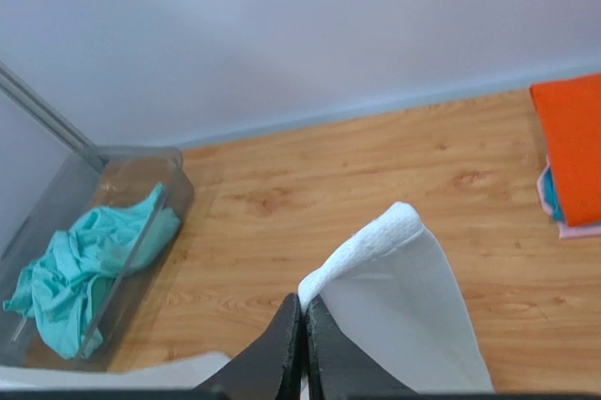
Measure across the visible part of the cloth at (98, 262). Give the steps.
True size ≈ 30.7 cm
Edges: (39, 333), (162, 188)
Apparent size = √((162 − 39)² + (333 − 188)²) = 190 px
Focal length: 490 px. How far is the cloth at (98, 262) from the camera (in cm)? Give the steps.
Distance = focal length × true size ÷ apparent size = 490 × 30.7 ÷ 190 = 79.2 cm
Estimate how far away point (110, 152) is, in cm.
100.0
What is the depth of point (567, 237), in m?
0.572
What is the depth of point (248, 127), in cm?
90.5
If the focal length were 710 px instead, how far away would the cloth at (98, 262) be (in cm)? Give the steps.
Distance = focal length × true size ÷ apparent size = 710 × 30.7 ÷ 190 = 114.7 cm
